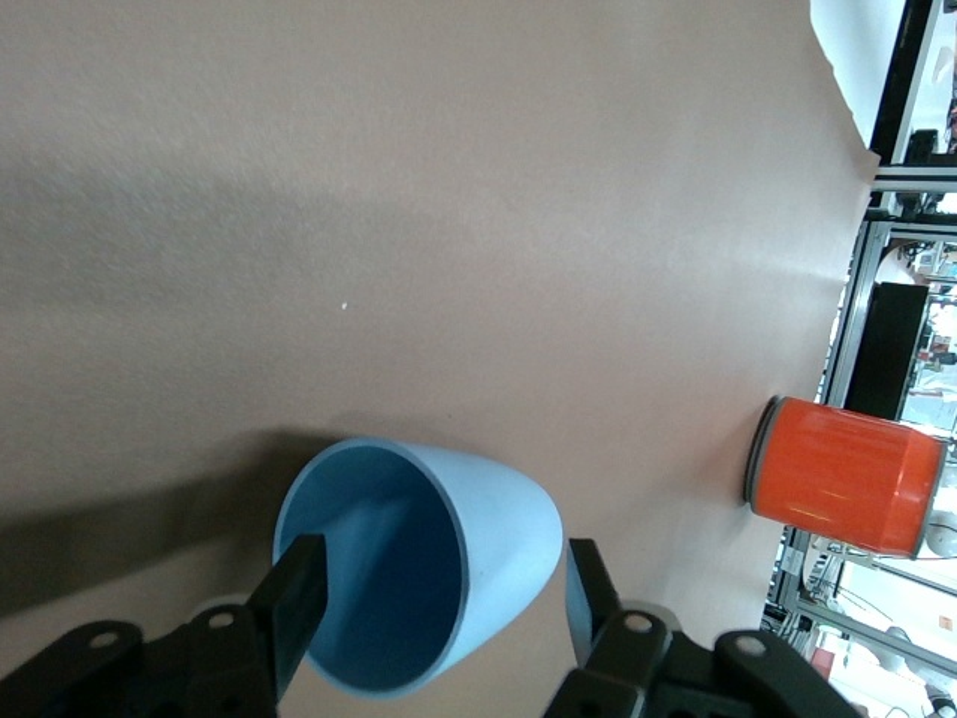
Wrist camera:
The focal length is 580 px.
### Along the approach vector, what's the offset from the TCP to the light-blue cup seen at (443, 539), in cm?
7.4 cm.

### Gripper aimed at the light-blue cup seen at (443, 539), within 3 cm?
Yes.

